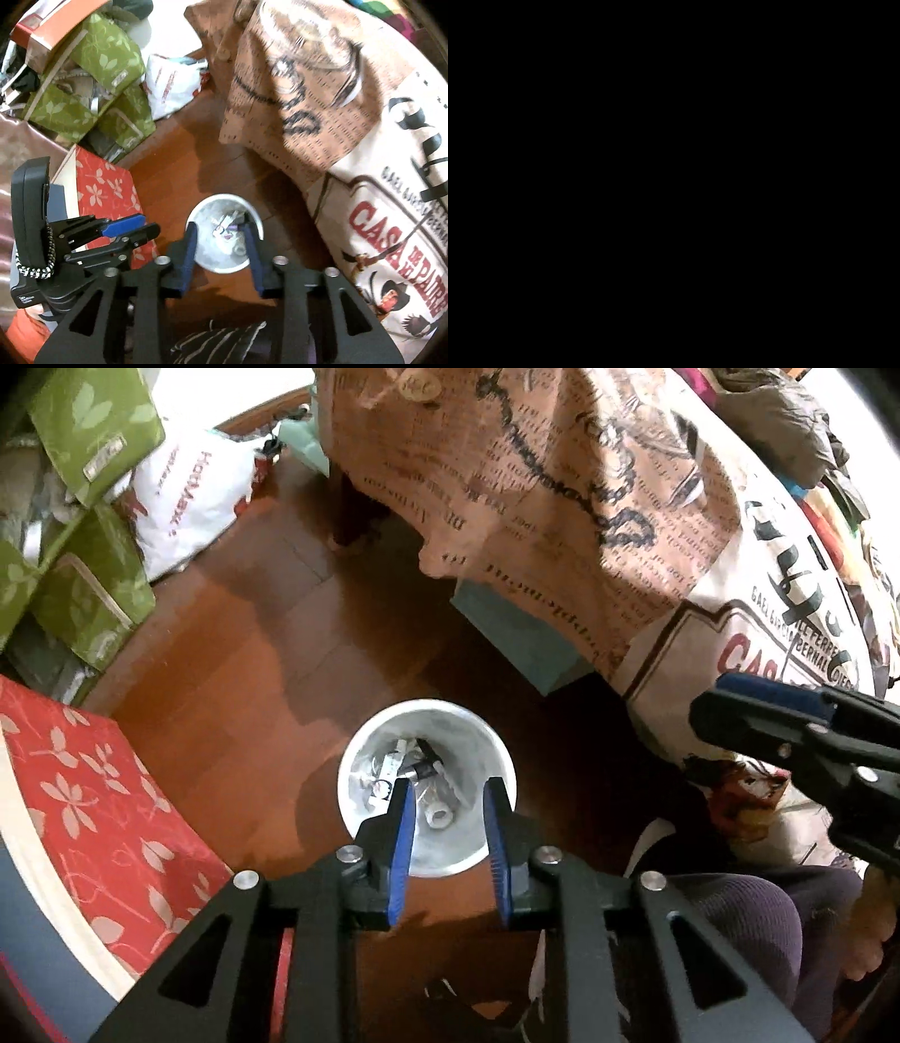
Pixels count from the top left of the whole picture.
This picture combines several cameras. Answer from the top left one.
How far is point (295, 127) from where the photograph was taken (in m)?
0.182

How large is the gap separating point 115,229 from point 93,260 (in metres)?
0.061

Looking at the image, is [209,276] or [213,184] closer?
[209,276]

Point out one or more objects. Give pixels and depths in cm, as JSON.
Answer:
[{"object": "bin", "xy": [227, 226], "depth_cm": 54.1}]

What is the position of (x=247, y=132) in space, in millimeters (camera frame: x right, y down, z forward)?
(46, -85, 267)

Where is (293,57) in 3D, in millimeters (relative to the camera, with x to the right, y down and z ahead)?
(83, -142, 140)

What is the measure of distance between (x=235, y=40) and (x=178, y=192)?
1.806 feet

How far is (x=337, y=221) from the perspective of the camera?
0.166m

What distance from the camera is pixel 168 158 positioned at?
0.711m

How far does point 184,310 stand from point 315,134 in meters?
0.685

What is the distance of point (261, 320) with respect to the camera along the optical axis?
443mm

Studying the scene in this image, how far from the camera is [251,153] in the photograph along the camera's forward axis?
2.011 ft

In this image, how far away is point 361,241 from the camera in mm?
133

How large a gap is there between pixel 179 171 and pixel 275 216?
1.310 ft

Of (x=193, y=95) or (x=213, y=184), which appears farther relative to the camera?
(x=193, y=95)

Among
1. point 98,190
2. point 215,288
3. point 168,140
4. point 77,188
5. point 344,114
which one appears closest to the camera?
point 344,114

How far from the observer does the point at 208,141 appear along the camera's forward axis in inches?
26.64

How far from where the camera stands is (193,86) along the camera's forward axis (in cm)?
71.3
